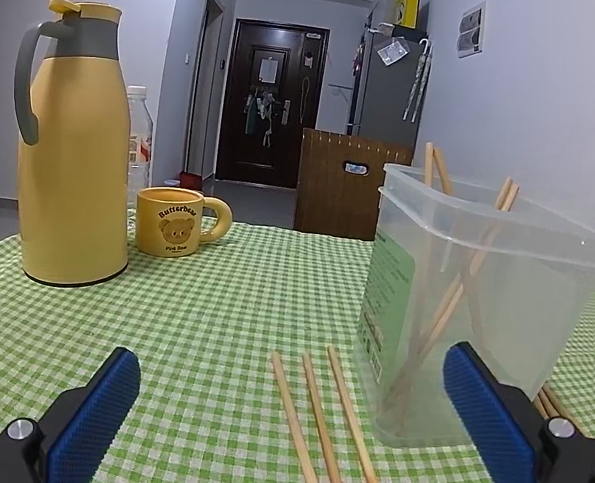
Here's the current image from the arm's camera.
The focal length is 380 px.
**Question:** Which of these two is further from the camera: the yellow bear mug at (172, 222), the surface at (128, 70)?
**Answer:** the surface at (128, 70)

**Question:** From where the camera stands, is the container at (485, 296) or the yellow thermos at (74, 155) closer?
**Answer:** the container

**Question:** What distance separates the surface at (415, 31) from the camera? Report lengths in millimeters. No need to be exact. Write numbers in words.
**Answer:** two thousand seven hundred seventy-five millimetres

